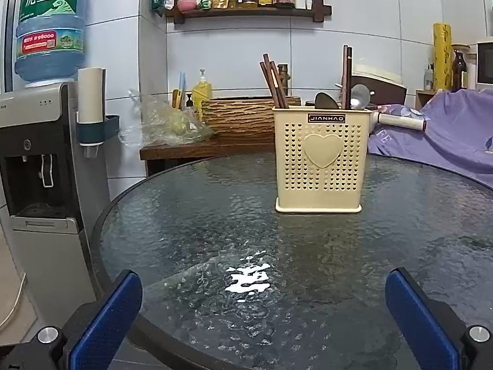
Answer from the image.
the cream utensil holder at (x=319, y=146) width (real): 13.0 cm
